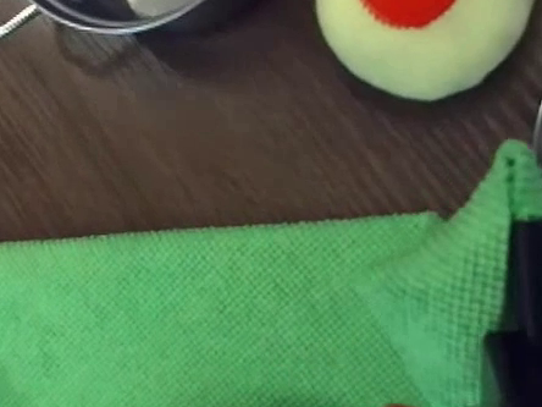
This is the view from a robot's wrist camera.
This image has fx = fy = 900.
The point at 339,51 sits 23.1 cm from the camera.
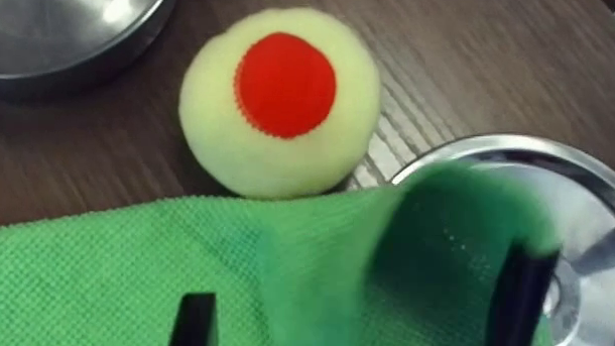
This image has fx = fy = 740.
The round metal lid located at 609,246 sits 21.5 cm from the camera.
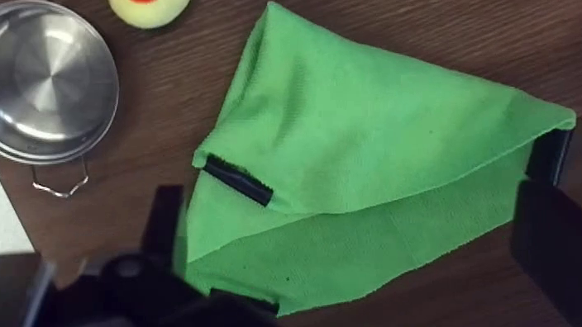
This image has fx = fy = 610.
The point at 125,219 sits 40.9 cm from the camera.
